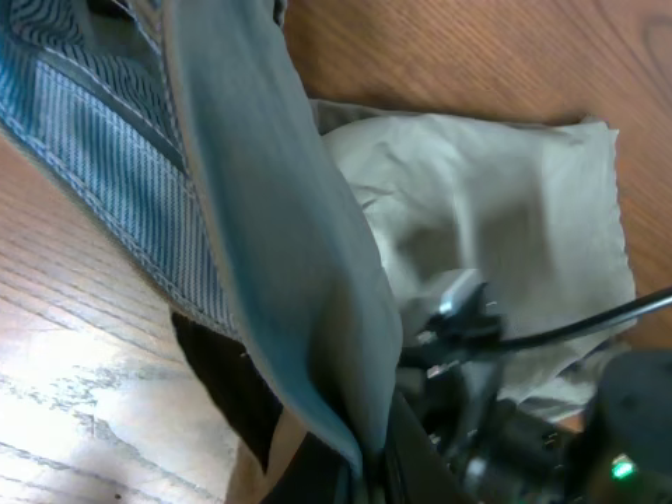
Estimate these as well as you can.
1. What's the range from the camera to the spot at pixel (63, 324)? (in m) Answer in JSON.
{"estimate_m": 0.274}
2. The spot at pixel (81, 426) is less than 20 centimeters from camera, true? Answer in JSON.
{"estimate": false}
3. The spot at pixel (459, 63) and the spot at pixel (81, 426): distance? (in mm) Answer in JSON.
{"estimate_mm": 360}
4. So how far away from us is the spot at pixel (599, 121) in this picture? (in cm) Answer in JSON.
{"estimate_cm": 39.5}
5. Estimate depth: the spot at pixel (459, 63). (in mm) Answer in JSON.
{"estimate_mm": 349}
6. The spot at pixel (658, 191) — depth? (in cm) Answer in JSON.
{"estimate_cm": 43.3}
